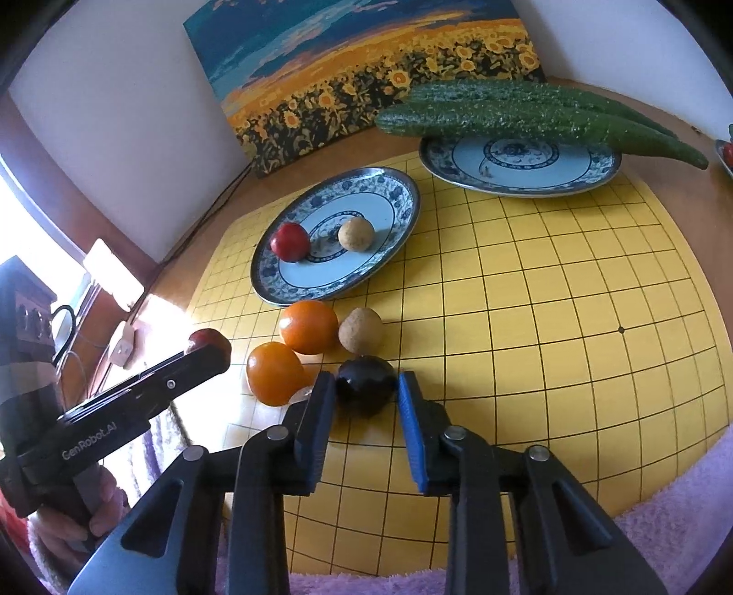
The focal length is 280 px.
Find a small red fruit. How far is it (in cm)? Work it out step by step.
Location: (291, 242)
Endpoints: (278, 256), (305, 229)
Apparent size = √((305 - 278)² + (256 - 229)²) = 38 px
Actual size ≈ 2.9 cm
Distance from the camera = focal length × actual size / apparent size = 280 × 2.9 / 38 = 21.4 cm
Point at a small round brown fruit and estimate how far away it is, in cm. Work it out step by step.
Location: (357, 232)
Endpoints: (338, 234), (374, 234)
Apparent size = 374 - 338 = 36 px
Actual size ≈ 2.4 cm
Distance from the camera = focal length × actual size / apparent size = 280 × 2.4 / 36 = 18.7 cm
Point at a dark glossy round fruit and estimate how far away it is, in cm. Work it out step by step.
Location: (367, 379)
Endpoints: (338, 370), (391, 397)
Apparent size = √((391 - 338)² + (397 - 370)²) = 59 px
Actual size ≈ 2.6 cm
Distance from the camera = focal length × actual size / apparent size = 280 × 2.6 / 59 = 12.3 cm
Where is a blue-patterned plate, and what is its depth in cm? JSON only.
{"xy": [380, 195], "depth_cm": 22.0}
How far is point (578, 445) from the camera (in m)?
0.082
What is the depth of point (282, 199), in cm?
31.4
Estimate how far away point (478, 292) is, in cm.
14.3
